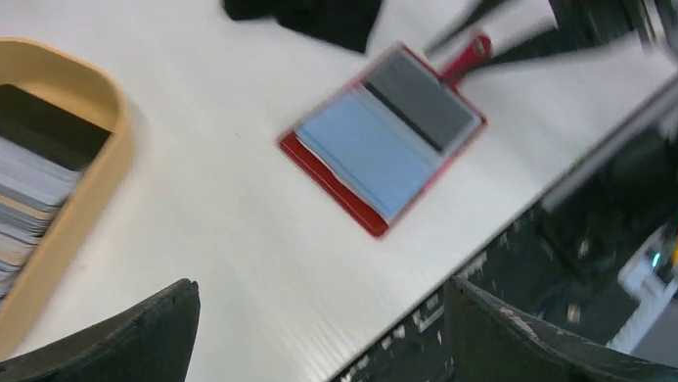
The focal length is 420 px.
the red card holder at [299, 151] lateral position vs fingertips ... left: 16 millimetres
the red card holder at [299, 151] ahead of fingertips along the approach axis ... 163 millimetres
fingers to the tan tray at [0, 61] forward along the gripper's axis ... 160 millimetres
